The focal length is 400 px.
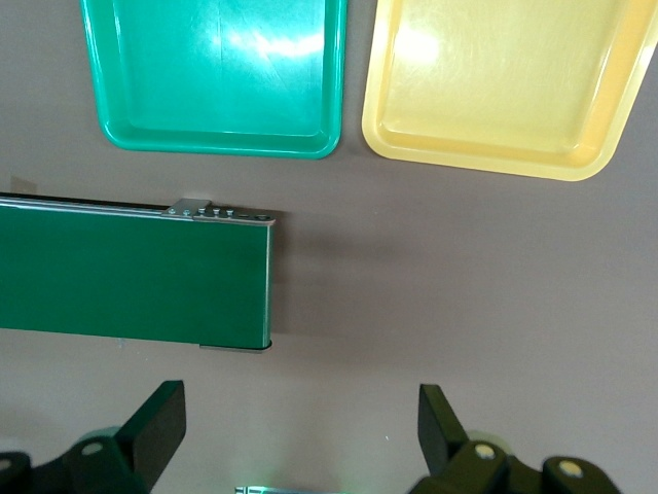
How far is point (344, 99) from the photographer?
419 mm

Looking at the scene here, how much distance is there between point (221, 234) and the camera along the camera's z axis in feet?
1.341

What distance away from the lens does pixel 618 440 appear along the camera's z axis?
0.589 metres

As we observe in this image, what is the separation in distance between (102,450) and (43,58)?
1.526ft

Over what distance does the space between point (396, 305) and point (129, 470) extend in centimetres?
43.0

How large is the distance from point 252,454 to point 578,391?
491 mm

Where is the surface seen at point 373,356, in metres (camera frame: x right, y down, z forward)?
(0.057, 0.147, 0.541)

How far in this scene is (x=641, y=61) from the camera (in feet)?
1.236

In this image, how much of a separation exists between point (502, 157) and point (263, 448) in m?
0.532

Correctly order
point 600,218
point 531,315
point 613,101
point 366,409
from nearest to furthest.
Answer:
1. point 613,101
2. point 600,218
3. point 531,315
4. point 366,409

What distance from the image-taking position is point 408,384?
0.558 m

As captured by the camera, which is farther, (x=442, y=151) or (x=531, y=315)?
(x=531, y=315)

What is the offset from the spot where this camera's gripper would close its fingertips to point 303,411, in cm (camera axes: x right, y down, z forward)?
(-3.0, 17.8, 41.8)

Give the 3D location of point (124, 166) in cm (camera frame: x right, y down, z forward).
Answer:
(-23.7, -9.4, 45.3)

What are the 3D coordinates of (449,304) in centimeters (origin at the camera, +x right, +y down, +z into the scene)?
(15.1, 7.1, 50.8)

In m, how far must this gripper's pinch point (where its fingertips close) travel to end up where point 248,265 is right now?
0.274

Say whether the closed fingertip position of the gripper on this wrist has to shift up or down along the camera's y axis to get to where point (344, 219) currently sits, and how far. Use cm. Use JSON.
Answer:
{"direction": "up", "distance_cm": 9.4}

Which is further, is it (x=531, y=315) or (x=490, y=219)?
(x=531, y=315)

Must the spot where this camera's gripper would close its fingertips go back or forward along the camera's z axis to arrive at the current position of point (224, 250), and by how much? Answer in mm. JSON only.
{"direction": "forward", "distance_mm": 252}

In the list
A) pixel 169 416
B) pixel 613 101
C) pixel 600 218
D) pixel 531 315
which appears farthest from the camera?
pixel 531 315

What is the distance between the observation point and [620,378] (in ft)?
1.788

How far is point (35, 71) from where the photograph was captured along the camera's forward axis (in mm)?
418

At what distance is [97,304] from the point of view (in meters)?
0.437

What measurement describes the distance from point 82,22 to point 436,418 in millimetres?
463

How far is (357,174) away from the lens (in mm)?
449

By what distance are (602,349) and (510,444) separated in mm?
198

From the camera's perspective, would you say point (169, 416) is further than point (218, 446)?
No
